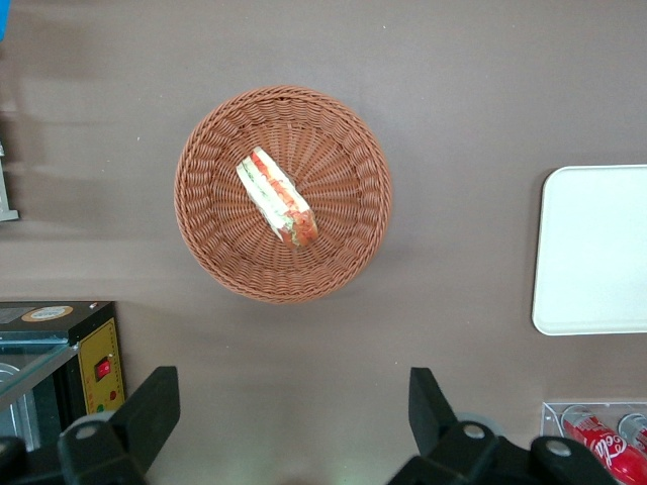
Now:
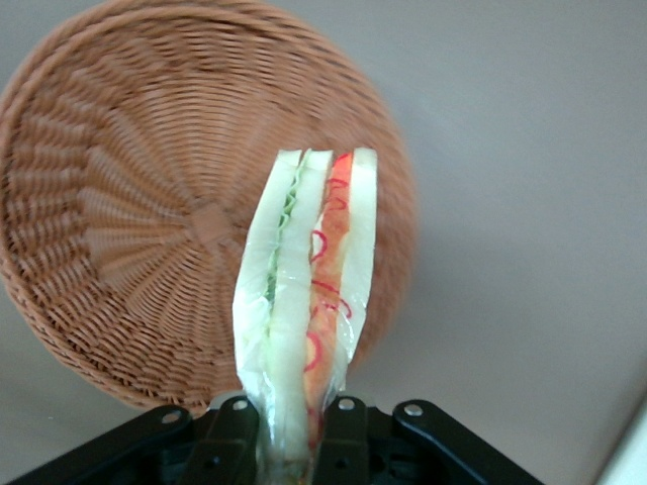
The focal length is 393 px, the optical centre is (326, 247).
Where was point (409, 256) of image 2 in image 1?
[388, 174]
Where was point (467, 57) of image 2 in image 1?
[381, 72]
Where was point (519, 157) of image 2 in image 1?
[425, 110]
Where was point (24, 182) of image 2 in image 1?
[192, 209]
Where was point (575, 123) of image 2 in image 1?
[445, 84]
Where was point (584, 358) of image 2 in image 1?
[501, 200]
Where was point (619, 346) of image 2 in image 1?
[515, 187]
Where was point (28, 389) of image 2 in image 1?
[211, 333]
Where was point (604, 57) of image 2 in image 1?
[445, 49]
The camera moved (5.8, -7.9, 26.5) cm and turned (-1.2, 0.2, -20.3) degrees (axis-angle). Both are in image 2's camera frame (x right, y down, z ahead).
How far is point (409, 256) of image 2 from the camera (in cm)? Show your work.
Same point in image 1: (388, 174)
Lens distortion: small
With the camera's turn undone = (388, 174) rotated by (1.2, -0.2, 20.3) degrees = (410, 192)
Parallax in y = 192 - 256 = -64 px
Pixels from centre = 192 - 247 = -55 px
Depth = (focal length * move down - pixels from centre * move ahead) / parallax = (393 * (-7.9) - (-55) * 26.5) / (-64) = (-3104.7 - (-1457.5)) / (-64) = -1647.2 / (-64) = 25.7 cm
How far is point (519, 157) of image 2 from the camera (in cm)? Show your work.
Same point in image 1: (425, 110)
Lens distortion: small
With the camera's turn undone = (425, 110) rotated by (1.2, -0.2, 20.3) degrees = (467, 144)
Parallax in x = 467 - 519 = -52 px
Pixels from centre = 467 - 326 = 141 px
Depth = (focal length * move right - pixels from centre * move ahead) / parallax = (393 * 5.8 - 141 * 26.5) / (-52) = (2279.4 - 3736.5) / (-52) = -1457.1 / (-52) = 28.0 cm
